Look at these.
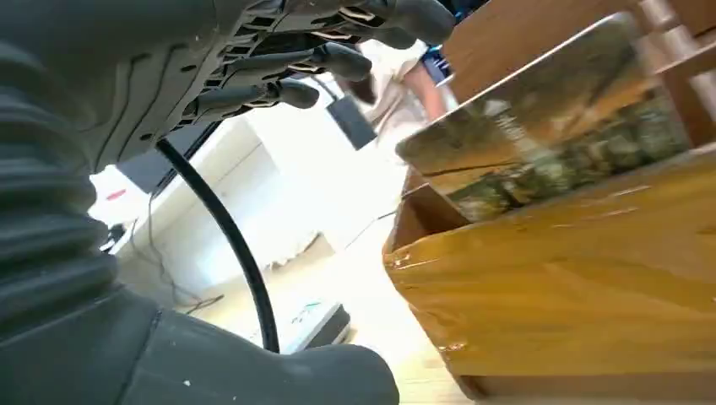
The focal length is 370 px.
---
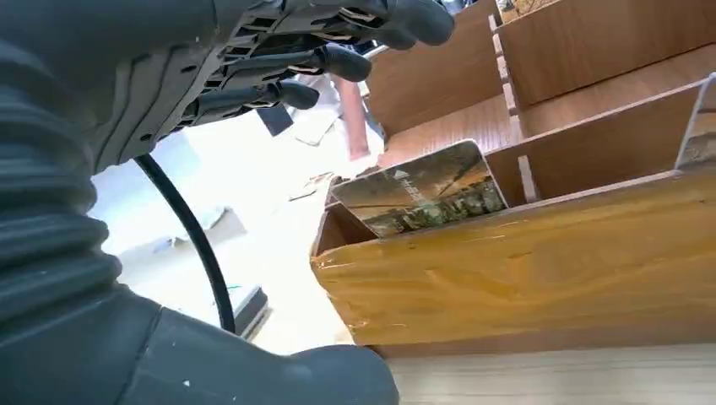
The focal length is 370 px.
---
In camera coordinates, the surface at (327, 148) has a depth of 75.3 cm.
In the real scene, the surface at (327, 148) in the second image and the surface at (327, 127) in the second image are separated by 5.1 cm, point to point.
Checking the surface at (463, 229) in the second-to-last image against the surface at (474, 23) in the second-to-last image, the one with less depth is the surface at (463, 229) in the second-to-last image.
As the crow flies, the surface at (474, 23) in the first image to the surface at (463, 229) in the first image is 14.5 cm.
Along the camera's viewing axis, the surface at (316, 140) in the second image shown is 75.9 cm out.
